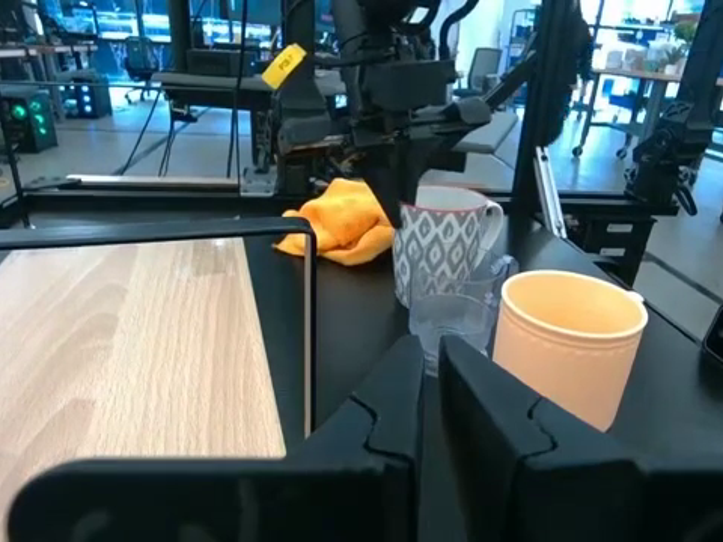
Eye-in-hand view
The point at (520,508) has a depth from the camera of 5.9 centimeters.
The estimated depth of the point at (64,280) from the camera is 40.0 centimeters.
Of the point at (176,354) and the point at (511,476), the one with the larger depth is the point at (176,354).
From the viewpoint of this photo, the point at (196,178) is 78.9 centimeters away.
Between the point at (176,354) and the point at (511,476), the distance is 27.9 centimeters.
